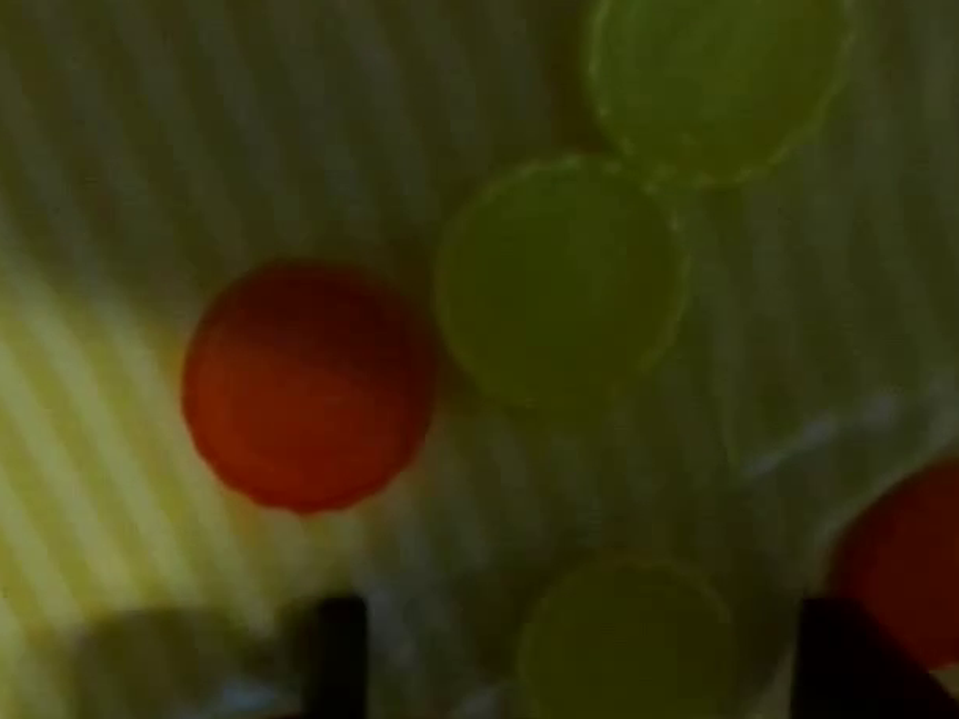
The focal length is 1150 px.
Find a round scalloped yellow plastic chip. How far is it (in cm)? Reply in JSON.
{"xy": [722, 16], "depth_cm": 12.9}
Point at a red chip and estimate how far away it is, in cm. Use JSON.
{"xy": [951, 551], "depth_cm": 16.2}
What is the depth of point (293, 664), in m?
0.161
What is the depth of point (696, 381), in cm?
15.0
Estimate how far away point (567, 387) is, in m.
0.145
